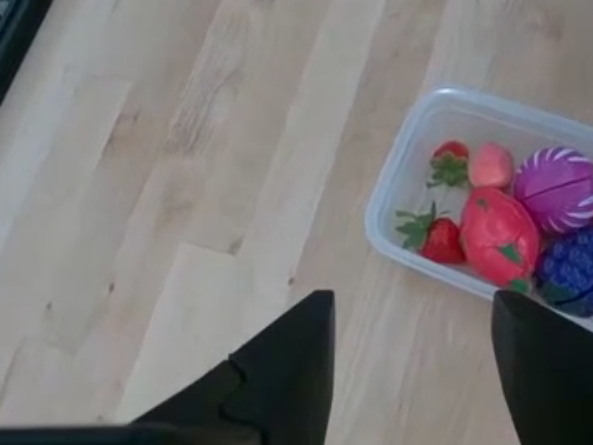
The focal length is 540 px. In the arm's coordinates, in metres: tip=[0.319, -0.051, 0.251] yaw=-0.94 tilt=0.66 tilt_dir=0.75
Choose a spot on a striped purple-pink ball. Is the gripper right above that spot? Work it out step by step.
Striped purple-pink ball: at (555, 184)
Going straight down, the gripper lands at: (423, 370)
Offset right in the picture ~ 0.084 m
Offset up in the picture ~ 0.107 m
Picture right, in the arm's axes = (cos(yaw), sin(yaw)) = (cos(-0.94), sin(-0.94)) = (0.590, -0.808)
Picture up, in the arm's axes = (-sin(yaw), cos(yaw)) = (0.808, 0.590)
Move = offset right * picture right + offset up * picture up = 0.084 * (0.590, -0.808) + 0.107 * (0.808, 0.590) = (0.136, -0.005) m
New position = tip + move = (0.319, -0.051) + (0.136, -0.005) = (0.455, -0.056) m
Distance to move = sqrt(0.136**2 + (-0.005)**2) = 0.136 m
Lined up (within 0.02 m)? 0.136 >= 0.02, so no
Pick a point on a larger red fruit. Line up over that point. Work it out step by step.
Larger red fruit: at (500, 234)
Going straight down, the gripper lands at: (423, 370)
Offset right in the picture ~ 0.049 m
Offset up in the picture ~ 0.076 m
Picture right, in the arm's axes = (cos(yaw), sin(yaw)) = (cos(-0.94), sin(-0.94)) = (0.590, -0.808)
Picture up, in the arm's axes = (-sin(yaw), cos(yaw)) = (0.808, 0.590)
Move = offset right * picture right + offset up * picture up = 0.049 * (0.590, -0.808) + 0.076 * (0.808, 0.590) = (0.090, 0.005) m
New position = tip + move = (0.319, -0.051) + (0.090, 0.005) = (0.409, -0.046) m
Distance to move = sqrt(0.090**2 + 0.005**2) = 0.090 m
Lined up already (within 0.02 m)? 0.090 >= 0.02, so no
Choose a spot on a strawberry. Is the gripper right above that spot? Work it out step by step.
Strawberry: at (448, 162)
Going straight down, the gripper lands at: (423, 370)
Offset right in the picture ~ 0.023 m
Offset up in the picture ~ 0.140 m
Picture right, in the arm's axes = (cos(yaw), sin(yaw)) = (cos(-0.94), sin(-0.94)) = (0.590, -0.808)
Picture up, in the arm's axes = (-sin(yaw), cos(yaw)) = (0.808, 0.590)
Move = offset right * picture right + offset up * picture up = 0.023 * (0.590, -0.808) + 0.140 * (0.808, 0.590) = (0.127, 0.064) m
New position = tip + move = (0.319, -0.051) + (0.127, 0.064) = (0.446, 0.013) m
Distance to move = sqrt(0.127**2 + 0.064**2) = 0.142 m
Lined up (within 0.02 m)? 0.142 >= 0.02, so no
